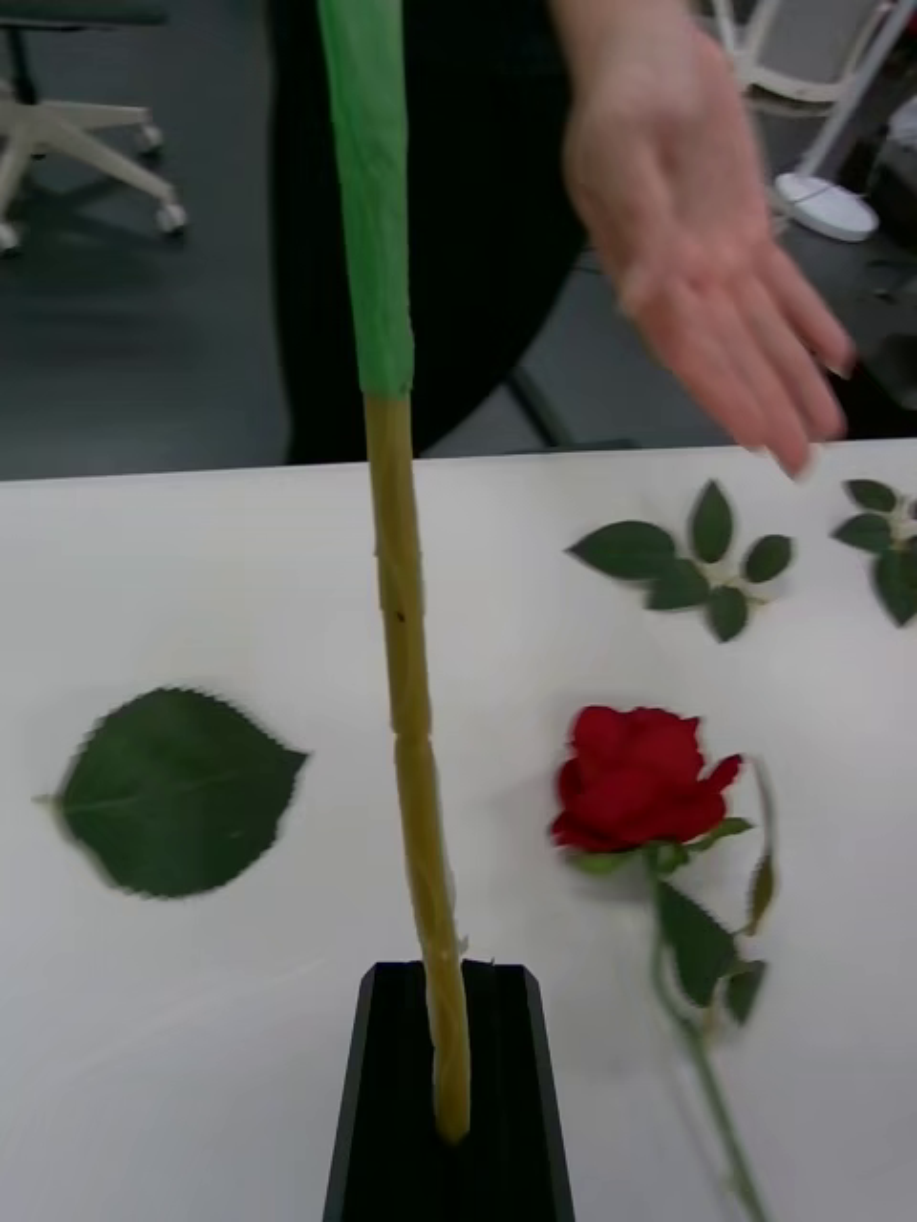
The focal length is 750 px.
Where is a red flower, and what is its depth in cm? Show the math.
Pixel: (619, 783)
Edges: (560, 773), (724, 792)
Size in pixels = √((724 − 560)² + (792 − 773)²) = 165 px
True size ≈ 8.0 cm
Depth = focal length × true size ÷ size in pixels = 750 × 8.0 ÷ 165 = 36.4 cm
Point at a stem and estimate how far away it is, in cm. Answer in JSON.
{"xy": [740, 1173], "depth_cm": 30.7}
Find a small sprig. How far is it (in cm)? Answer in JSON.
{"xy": [726, 604], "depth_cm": 49.9}
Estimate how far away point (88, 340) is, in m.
1.58
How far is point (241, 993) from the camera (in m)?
0.30
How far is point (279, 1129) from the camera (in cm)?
27.8
